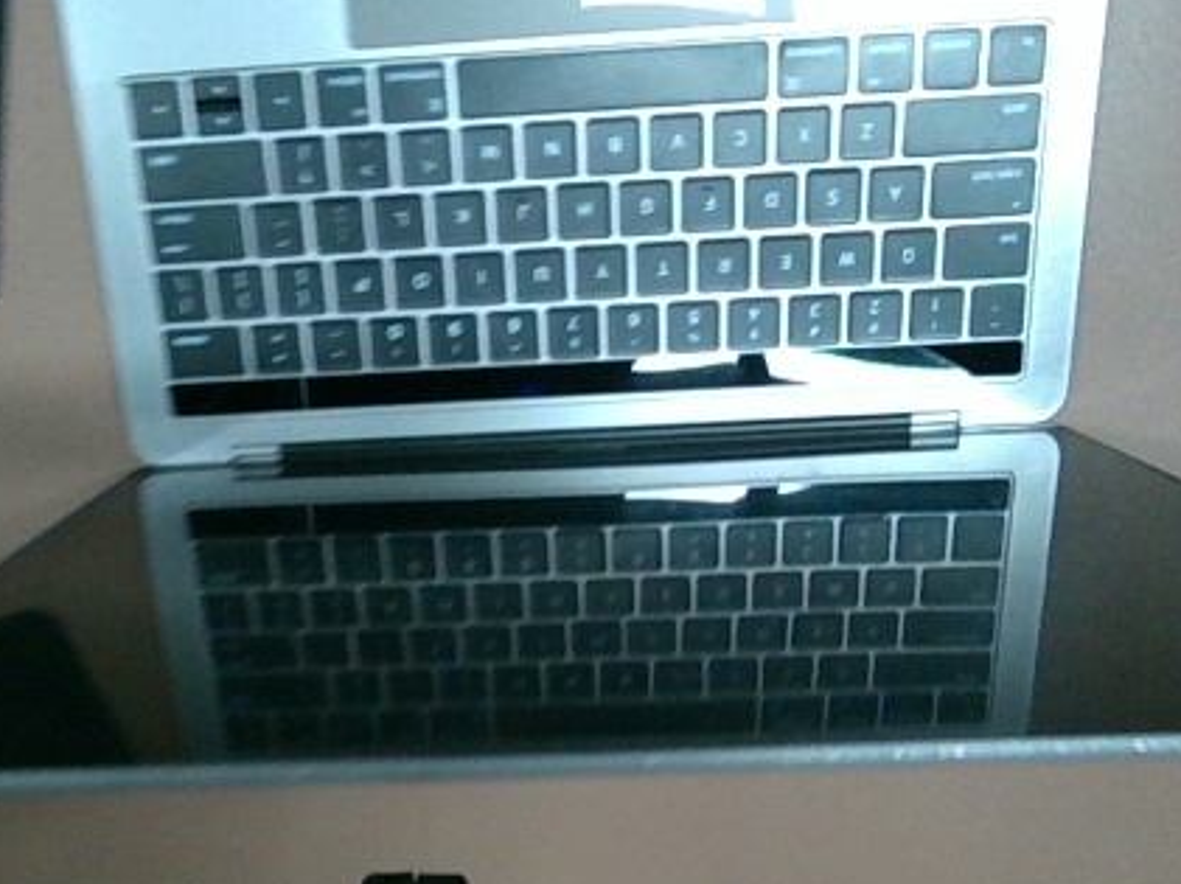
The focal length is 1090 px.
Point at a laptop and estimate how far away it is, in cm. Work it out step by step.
Location: (495, 152)
Edge pixels: (85, 158), (1089, 158)
Size in pixels = 1089 - 85 = 1004 px
Real size ~ 30.2 cm
Depth = focal length * real size / size in pixels = 1090 * 30.2 / 1004 = 32.8 cm
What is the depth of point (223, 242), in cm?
33.6
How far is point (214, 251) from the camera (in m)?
0.337
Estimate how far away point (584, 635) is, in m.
0.253
